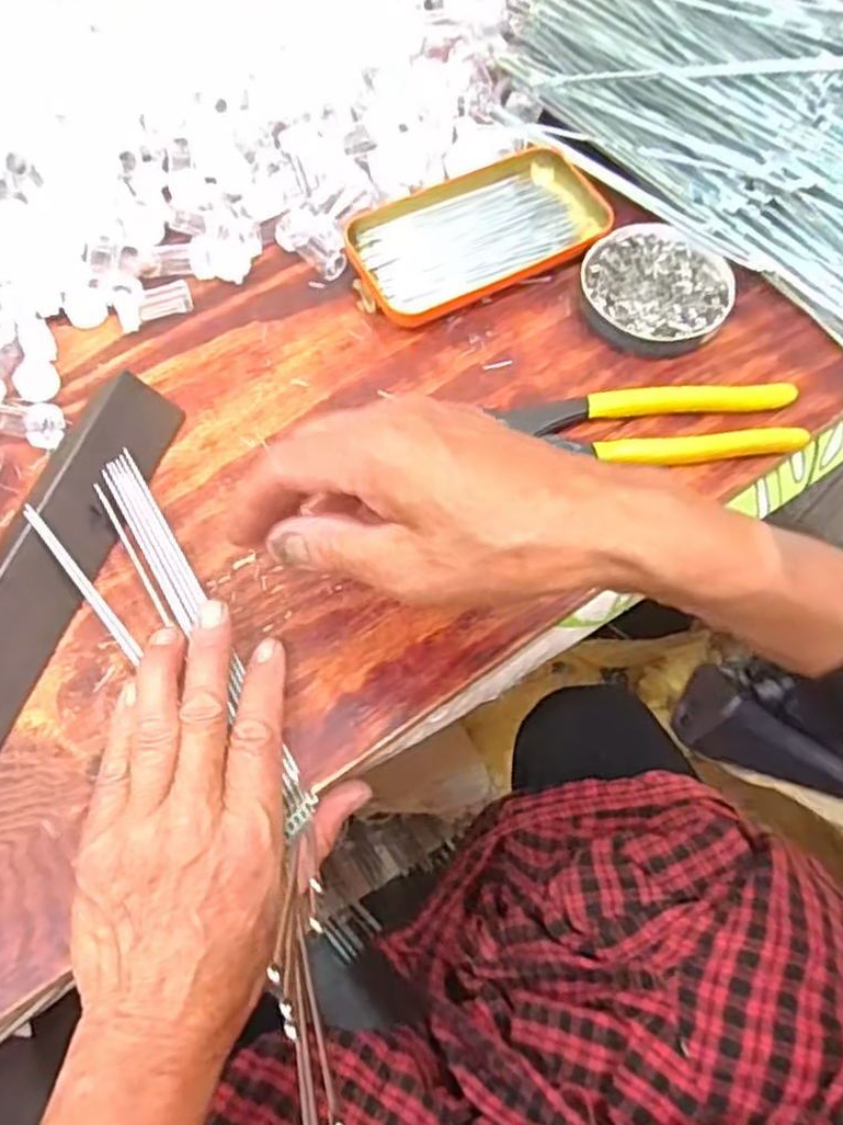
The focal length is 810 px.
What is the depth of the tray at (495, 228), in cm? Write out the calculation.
Endpoints: (357, 287), (594, 184)
True span ≈ 14.7 cm
Span in pixels = sqrt((594 - 357)^2 + (287 - 184)^2) = 258 px
Distance from the camera = focal length * true span / span in pixels = 810 * 14.7 / 258 = 46.2 cm
